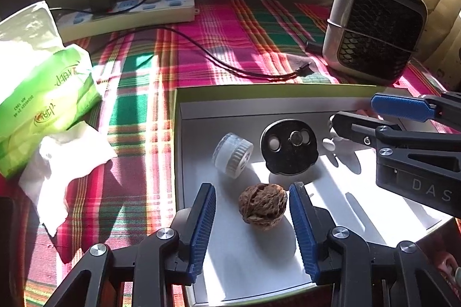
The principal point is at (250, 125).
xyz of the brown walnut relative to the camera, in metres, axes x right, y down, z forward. (0.006, 0.044, 0.125)
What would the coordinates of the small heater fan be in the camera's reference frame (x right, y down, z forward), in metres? (0.137, -0.117, 0.213)
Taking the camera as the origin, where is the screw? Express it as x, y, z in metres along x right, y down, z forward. (0.066, 0.012, 0.185)
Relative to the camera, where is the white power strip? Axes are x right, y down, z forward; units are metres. (-0.184, -0.174, 0.280)
